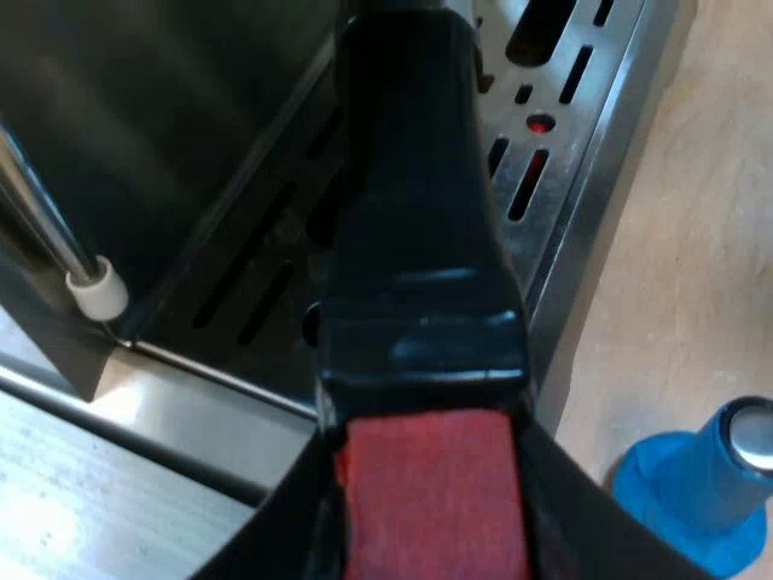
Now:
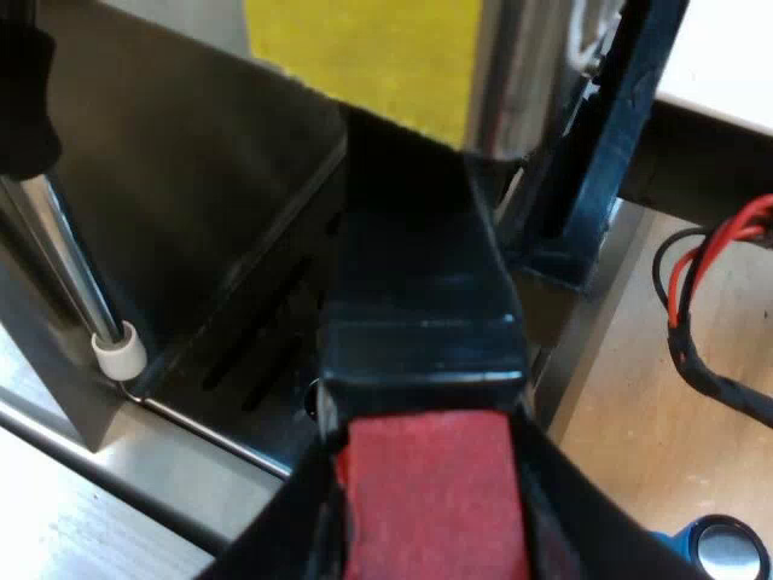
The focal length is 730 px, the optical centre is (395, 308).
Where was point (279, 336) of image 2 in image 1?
[269, 266]
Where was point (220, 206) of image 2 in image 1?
[189, 131]
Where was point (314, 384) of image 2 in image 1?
[311, 312]
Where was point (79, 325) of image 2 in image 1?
[51, 265]
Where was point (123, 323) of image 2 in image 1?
[97, 258]
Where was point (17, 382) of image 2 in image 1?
[3, 341]
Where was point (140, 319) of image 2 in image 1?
[116, 254]
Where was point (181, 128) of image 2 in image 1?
[132, 41]
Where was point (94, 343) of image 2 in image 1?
[69, 282]
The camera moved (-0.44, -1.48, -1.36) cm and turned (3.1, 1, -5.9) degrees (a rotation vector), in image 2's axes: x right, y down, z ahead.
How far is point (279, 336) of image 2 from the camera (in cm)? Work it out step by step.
Match in image 1: (269, 266)
Lens distortion: small
Without the rotation = (269, 266) rotated by (-3.1, -1, 5.9) degrees = (259, 292)
Shift in y = 292 - 336 = -44 px
Pixels from centre = 292 - 308 = -16 px
Depth = (focal length * move down - pixels from centre * move ahead) / shift = (730 * (-1.48) - (-16) * (-1.36)) / (-44) = (-1080.4 - 21.76) / (-44) = -1102.16 / (-44) = 25.0 cm
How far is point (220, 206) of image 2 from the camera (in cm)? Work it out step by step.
Match in image 1: (189, 131)
Lens distortion: small
Without the rotation = (189, 131) rotated by (-3.1, -1, 5.9) degrees = (195, 151)
Shift in y = 151 - 206 = -55 px
Pixels from centre = 151 - 308 = -157 px
Depth = (focal length * move down - pixels from centre * move ahead) / shift = (730 * (-1.48) - (-157) * (-1.36)) / (-55) = (-1080.4 - 213.52) / (-55) = -1293.92 / (-55) = 23.5 cm
